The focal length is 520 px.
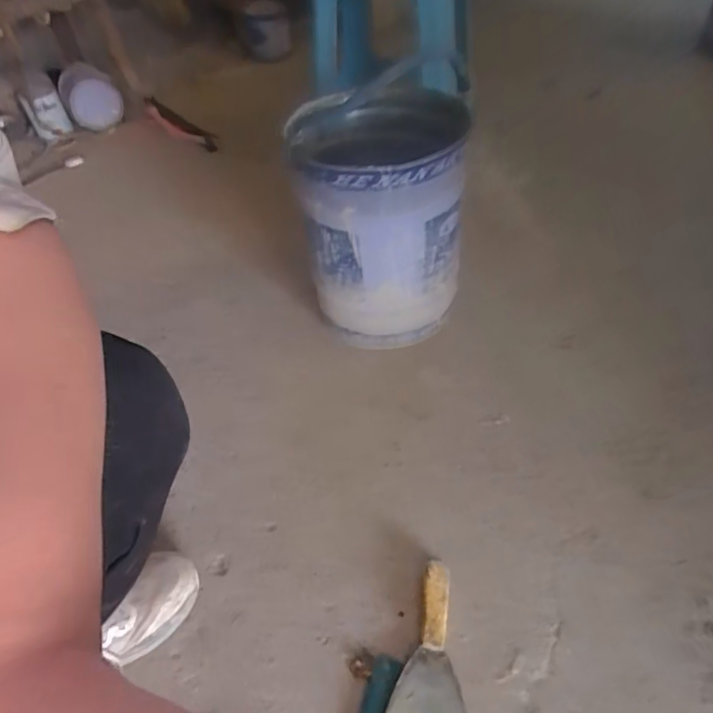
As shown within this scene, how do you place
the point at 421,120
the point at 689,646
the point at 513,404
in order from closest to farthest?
the point at 689,646, the point at 513,404, the point at 421,120

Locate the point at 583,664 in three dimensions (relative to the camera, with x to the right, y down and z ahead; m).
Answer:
(0.251, 0.341, 0.575)

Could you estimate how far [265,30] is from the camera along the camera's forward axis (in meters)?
2.46

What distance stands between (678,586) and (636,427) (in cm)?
23.6

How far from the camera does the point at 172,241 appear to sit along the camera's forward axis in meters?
1.75

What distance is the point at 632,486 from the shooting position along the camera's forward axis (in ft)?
2.34

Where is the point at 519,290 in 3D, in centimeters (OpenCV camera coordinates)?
(32.8, -13.2, 104.2)

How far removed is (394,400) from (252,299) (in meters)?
0.45

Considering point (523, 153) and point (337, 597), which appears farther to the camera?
point (523, 153)

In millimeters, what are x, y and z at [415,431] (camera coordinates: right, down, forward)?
(93, 117, 817)

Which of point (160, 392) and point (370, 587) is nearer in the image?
point (160, 392)

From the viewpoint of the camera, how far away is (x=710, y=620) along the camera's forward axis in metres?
0.59

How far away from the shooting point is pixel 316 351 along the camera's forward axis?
0.95 meters

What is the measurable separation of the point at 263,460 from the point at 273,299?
0.40 m

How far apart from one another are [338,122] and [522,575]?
0.76 meters

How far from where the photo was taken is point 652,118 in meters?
1.69

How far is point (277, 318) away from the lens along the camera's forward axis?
1.02 metres

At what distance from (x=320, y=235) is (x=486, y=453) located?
1.388 ft

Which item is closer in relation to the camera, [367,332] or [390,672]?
[390,672]

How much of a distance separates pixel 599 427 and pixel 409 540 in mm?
346

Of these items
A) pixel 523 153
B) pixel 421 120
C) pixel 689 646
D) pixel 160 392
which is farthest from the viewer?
pixel 523 153

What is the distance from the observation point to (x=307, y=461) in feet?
2.60

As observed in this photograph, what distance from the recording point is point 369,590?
0.65 m
